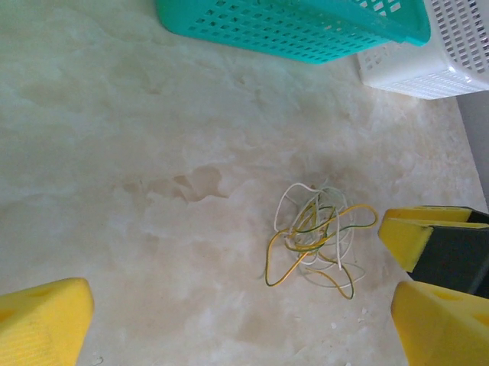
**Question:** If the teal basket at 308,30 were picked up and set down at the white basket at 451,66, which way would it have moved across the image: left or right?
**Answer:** right

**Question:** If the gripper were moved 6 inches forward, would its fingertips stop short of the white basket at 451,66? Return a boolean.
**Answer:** True

